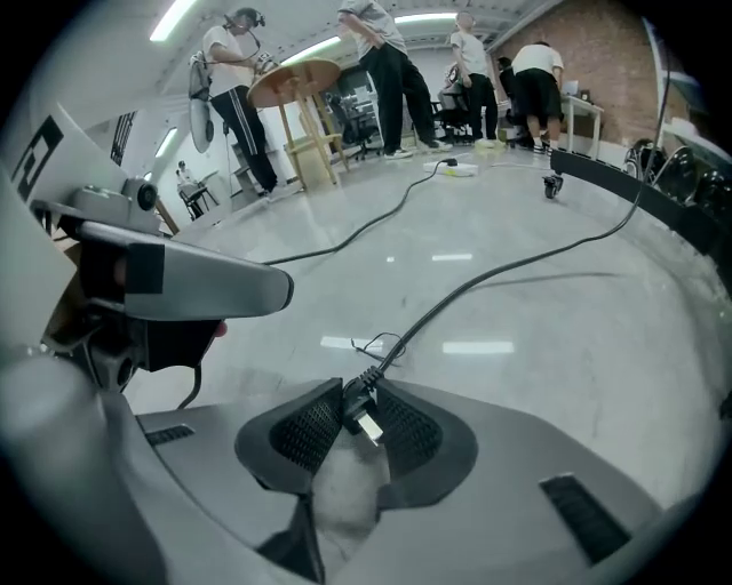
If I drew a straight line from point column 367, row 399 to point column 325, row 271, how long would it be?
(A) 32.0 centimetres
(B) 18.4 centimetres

B

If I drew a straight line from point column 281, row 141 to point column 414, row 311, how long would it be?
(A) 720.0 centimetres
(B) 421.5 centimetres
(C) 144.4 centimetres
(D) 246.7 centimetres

B

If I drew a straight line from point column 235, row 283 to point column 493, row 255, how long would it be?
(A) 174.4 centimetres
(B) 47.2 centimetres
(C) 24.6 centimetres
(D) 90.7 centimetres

C

